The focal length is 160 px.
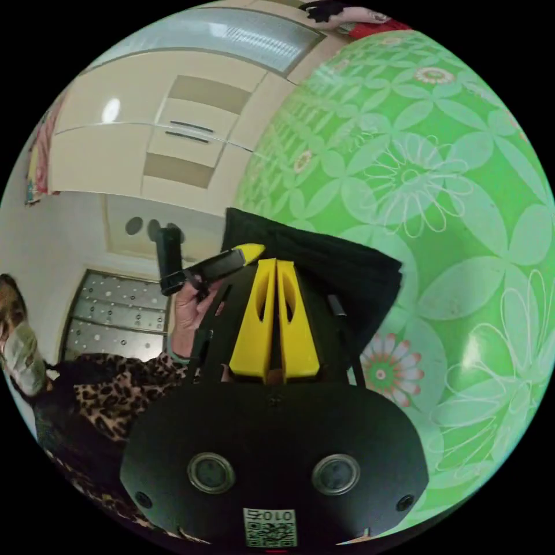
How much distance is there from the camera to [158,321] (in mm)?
1652

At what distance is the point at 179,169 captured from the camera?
66.7cm

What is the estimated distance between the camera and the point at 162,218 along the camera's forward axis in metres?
1.52

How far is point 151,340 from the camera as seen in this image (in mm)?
1488

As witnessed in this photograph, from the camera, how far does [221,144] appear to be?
62.5 centimetres

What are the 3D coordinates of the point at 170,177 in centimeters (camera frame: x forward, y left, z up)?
(68.4, 62.3, 60.4)

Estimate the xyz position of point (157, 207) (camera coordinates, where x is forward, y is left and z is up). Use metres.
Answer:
(1.394, 1.364, 0.852)

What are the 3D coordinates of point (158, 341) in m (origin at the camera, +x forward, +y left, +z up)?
(1.530, 1.426, -0.687)

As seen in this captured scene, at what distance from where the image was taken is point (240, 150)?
0.68m

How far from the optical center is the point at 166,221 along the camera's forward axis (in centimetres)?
157.8

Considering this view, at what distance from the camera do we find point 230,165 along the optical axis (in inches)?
28.90

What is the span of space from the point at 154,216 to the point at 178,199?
3.577 ft

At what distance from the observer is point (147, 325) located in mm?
1556
